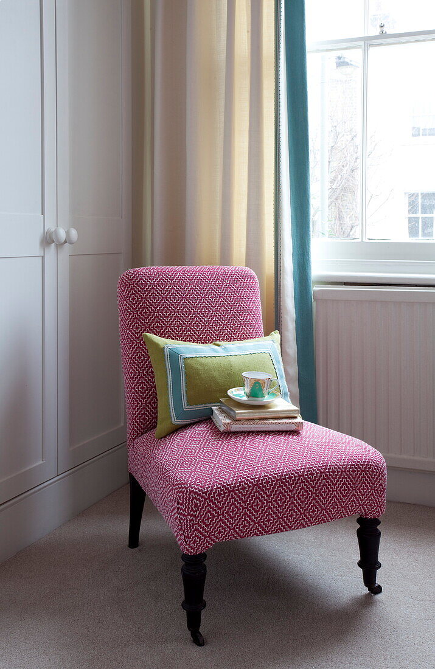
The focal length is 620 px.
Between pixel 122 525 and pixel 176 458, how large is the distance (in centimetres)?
68

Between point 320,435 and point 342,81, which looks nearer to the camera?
point 320,435

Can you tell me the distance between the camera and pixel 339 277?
7.66ft

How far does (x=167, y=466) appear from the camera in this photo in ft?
5.08

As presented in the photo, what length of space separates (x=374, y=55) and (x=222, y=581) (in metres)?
1.92

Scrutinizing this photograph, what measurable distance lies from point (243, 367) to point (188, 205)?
2.78 feet

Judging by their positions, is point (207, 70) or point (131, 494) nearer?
point (131, 494)

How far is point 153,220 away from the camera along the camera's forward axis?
2.45m

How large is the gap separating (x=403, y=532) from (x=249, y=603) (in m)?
0.68

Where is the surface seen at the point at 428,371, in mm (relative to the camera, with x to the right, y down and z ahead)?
(748, 132, 2193)

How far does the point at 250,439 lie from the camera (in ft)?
5.42

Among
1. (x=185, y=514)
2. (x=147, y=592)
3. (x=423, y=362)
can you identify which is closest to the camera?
(x=185, y=514)

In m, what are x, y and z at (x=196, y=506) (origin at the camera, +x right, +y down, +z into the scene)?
(-0.05, 0.39, 1.41)

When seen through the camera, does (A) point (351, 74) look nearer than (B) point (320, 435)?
No

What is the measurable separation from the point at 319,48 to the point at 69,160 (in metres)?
1.06

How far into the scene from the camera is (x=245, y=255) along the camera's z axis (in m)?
2.37

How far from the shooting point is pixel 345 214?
7.95 feet

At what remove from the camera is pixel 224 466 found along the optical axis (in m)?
1.49

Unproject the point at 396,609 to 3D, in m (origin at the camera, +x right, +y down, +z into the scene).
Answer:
(0.47, 0.72, 1.63)

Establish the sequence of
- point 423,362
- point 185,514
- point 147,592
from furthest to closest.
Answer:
1. point 423,362
2. point 147,592
3. point 185,514

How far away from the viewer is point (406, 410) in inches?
88.0

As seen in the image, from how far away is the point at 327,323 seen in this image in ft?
7.57

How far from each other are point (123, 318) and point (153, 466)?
0.51 metres
